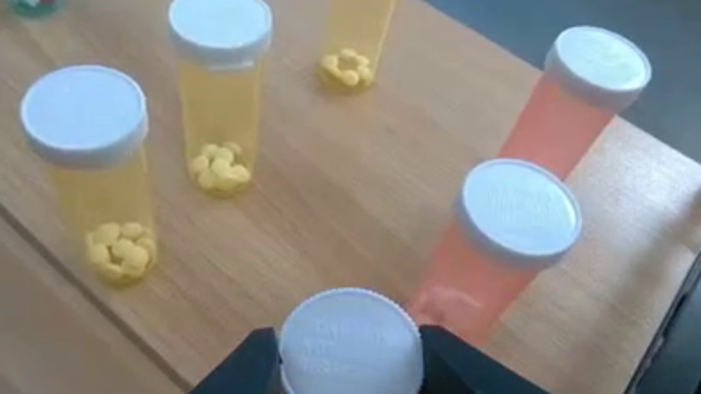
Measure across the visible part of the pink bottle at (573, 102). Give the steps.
Physical span ≈ 2.2 cm
Opposite edges: (536, 84), (609, 120)
Apparent span = sqrt((609 - 536)^2 + (120 - 84)^2) = 81 px
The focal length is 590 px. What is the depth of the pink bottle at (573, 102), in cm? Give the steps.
Depth = focal length * physical span / apparent span = 590 * 2.2 / 81 = 16.0 cm
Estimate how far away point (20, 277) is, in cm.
33.1
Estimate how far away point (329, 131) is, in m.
0.22
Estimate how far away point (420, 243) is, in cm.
19.7
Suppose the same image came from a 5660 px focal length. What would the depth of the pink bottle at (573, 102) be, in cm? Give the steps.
Depth = focal length * physical span / apparent span = 5660 * 2.2 / 81 = 153.7 cm
